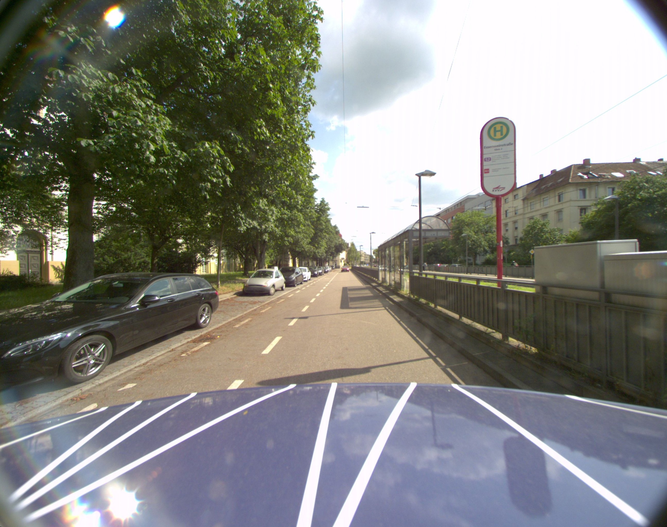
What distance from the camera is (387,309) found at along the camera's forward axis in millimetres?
8518

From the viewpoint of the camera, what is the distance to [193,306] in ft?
18.7

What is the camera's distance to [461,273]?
28539mm

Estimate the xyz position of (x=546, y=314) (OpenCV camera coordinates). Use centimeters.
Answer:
(251, 57, 277)

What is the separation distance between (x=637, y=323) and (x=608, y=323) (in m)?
0.17

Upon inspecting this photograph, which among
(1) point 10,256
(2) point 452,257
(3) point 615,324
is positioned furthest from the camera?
(2) point 452,257

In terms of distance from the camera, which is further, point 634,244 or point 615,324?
point 634,244

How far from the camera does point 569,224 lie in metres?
41.2

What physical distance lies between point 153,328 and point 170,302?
0.77 meters

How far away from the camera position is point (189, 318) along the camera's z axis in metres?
5.59

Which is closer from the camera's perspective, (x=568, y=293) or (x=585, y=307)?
(x=585, y=307)

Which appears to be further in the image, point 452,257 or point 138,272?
point 452,257

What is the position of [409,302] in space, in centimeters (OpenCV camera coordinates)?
(271, 134, 855)

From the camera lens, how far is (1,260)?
18030mm

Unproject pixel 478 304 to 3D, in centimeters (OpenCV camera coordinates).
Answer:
(266, 70, 433)

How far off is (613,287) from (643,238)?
1147 inches

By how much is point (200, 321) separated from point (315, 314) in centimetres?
348

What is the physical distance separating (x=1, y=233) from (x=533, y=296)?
89.4 ft

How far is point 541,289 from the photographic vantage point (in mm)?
2985

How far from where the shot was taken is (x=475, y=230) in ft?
148

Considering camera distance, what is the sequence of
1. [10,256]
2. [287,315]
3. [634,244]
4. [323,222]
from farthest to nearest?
[323,222] → [634,244] → [10,256] → [287,315]

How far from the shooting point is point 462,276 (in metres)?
23.1

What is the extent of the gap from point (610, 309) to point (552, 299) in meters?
0.62
